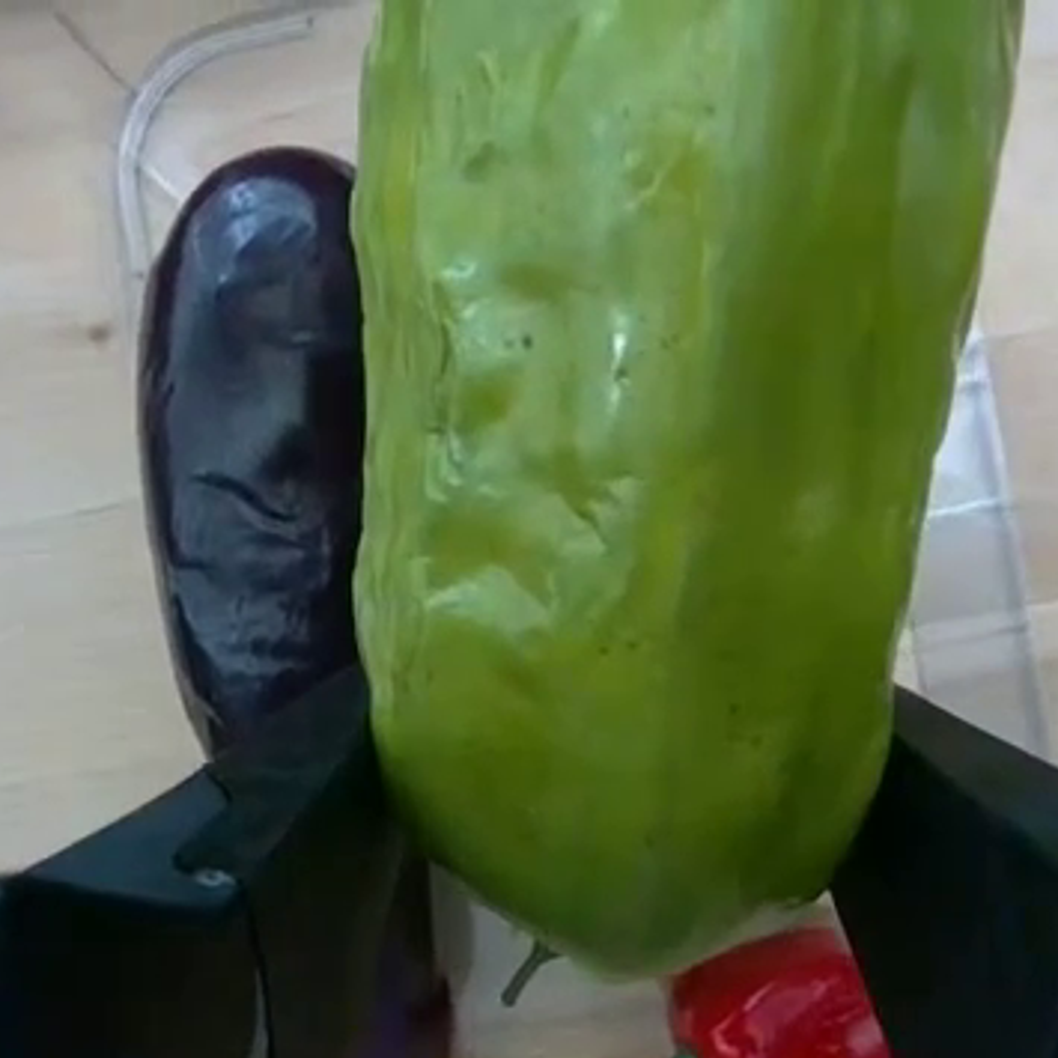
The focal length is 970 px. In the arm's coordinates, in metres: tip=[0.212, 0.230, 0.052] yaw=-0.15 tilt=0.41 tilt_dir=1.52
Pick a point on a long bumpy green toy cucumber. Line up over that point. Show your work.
Long bumpy green toy cucumber: pixel (666, 448)
Where the gripper would land: (598, 715)
Error right in the image ≈ 0.003 m
Error up in the image ≈ 0.024 m
Image right, in the arm's axes = (cos(yaw), sin(yaw)) = (cos(-0.15), sin(-0.15)) = (0.989, -0.149)
Image up, in the arm's axes = (-sin(yaw), cos(yaw)) = (0.149, 0.989)
Move = error right × image right + error up × image up = 0.003 × (0.989, -0.149) + 0.024 × (0.149, 0.989) = (0.007, 0.023) m
Goal = tip + move = (0.212, 0.230) + (0.007, 0.023) = (0.219, 0.253) m
Length of the move = √(0.007² + 0.023²) = 0.024 m
Lined up before moving (within 0.02 m)? 0.024 ≥ 0.02, so no
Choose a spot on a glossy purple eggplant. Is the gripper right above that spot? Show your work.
Glossy purple eggplant: pixel (257, 433)
Where the gripper would land: (598, 715)
Error right in the image ≈ -0.047 m
Error up in the image ≈ 0.037 m
Image right, in the arm's axes = (cos(yaw), sin(yaw)) = (cos(-0.15), sin(-0.15)) = (0.989, -0.149)
Image up, in the arm's axes = (-sin(yaw), cos(yaw)) = (0.149, 0.989)
Move = error right × image right + error up × image up = -0.047 × (0.989, -0.149) + 0.037 × (0.149, 0.989) = (-0.041, 0.044) m
Goal = tip + move = (0.212, 0.230) + (-0.041, 0.044) = (0.171, 0.274) m
Length of the move = √((-0.041)² + 0.044²) = 0.060 m
Lined up (within 0.02 m)? 0.060 ≥ 0.02, so no
